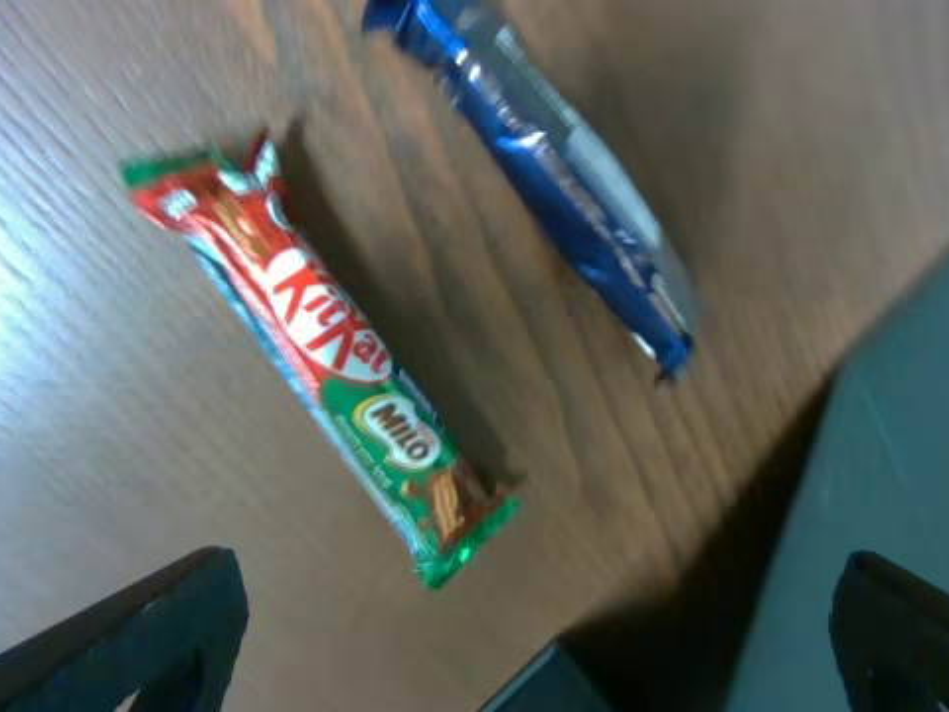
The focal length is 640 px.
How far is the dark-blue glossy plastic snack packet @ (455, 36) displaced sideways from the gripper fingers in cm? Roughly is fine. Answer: 2 cm left, approximately.
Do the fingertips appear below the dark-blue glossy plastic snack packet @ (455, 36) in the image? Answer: Yes.
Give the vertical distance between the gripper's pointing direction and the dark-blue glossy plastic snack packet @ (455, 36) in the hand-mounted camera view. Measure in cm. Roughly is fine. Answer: Jog 7 cm up.
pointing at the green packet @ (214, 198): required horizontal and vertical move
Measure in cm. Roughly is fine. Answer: Approximately 7 cm left and 4 cm up.
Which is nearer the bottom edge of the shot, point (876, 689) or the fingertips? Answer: Point (876, 689) is nearer the bottom of the shot than the fingertips.
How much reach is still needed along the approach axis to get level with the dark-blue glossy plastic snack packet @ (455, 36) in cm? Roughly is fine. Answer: Roughly 10 cm ahead of the tips.
